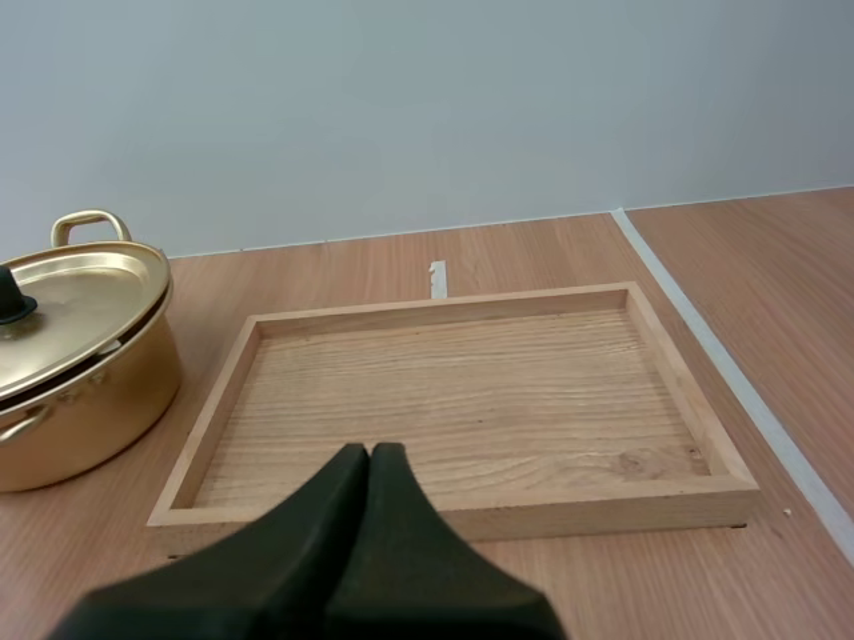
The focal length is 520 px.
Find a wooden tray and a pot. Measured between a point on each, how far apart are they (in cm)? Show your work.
Wooden tray: at (453, 508), depth ≈ 21.6 cm
Pot: at (74, 367), depth ≈ 24.7 cm
Offset in the image plane ≈ 19.0 cm
Depth offset = 24.7 − 21.6 = 3.1 cm
Distance = √(offset in the image plane² + depth offset²) = √(19.0² + 3.1²) = 19.3 cm
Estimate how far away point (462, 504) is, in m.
0.218
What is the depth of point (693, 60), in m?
0.386
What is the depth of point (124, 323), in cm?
26.4
